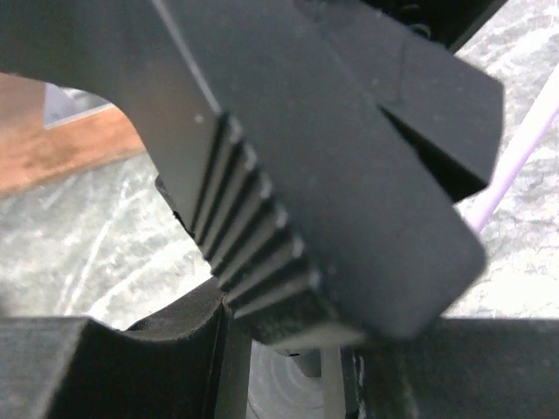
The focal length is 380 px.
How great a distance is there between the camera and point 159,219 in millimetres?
341

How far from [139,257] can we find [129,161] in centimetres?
10.5

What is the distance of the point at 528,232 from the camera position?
260 mm

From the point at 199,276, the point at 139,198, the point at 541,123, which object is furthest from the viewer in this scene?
the point at 139,198

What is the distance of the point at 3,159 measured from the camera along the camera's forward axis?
1.332ft

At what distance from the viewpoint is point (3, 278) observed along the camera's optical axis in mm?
353

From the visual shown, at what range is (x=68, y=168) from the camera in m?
0.382

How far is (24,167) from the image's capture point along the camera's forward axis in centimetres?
39.5

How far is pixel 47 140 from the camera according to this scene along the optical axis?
404 mm

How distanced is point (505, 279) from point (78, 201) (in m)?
0.373

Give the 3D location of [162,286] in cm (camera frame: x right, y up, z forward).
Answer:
(-9.3, -6.2, 31.1)

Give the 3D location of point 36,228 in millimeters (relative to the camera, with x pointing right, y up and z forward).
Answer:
(-229, -18, 370)

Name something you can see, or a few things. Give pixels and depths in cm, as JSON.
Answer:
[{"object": "wooden board", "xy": [6, 148], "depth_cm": 41.1}]

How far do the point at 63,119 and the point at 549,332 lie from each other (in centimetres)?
46.2

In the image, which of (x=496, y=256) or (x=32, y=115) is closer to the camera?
(x=496, y=256)

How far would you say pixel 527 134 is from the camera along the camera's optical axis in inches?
8.07

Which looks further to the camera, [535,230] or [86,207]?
[86,207]

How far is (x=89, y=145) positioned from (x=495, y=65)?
15.56 inches
